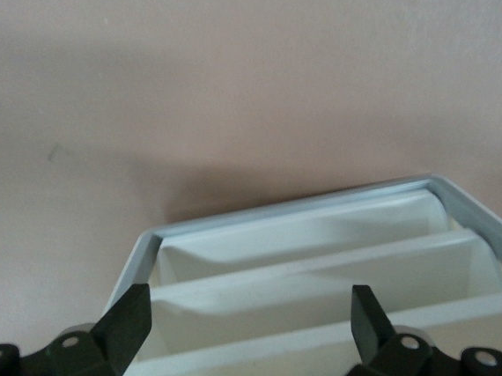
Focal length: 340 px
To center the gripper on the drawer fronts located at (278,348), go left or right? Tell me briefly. Looks like right.
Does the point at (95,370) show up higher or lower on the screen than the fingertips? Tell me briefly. In the picture, the point at (95,370) appears lower than the fingertips.
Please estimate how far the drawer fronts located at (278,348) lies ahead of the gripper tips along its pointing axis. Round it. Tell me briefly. Approx. 2 cm.
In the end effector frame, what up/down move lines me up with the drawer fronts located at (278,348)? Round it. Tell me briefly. Just 3 cm down.
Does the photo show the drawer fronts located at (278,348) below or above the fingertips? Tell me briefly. The drawer fronts located at (278,348) appears below the fingertips in the photo.
